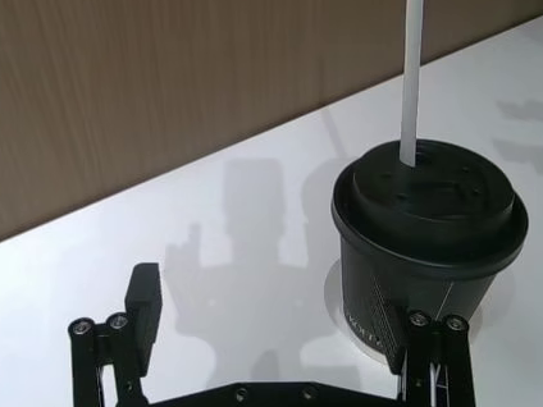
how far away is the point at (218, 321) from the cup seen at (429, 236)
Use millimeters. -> 148 millimeters
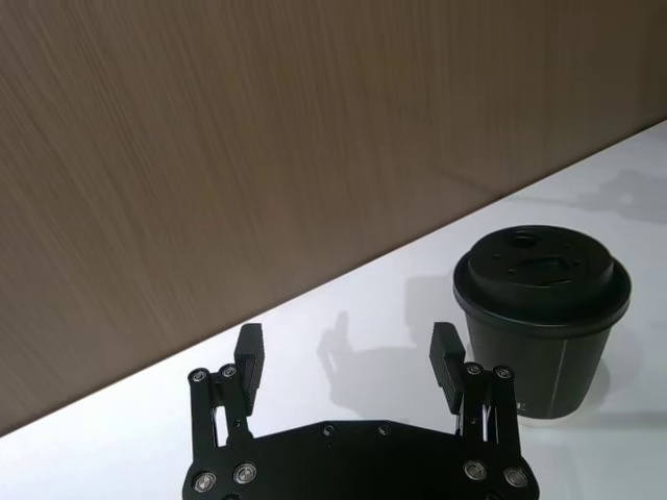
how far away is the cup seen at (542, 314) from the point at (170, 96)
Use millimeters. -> 289 millimeters
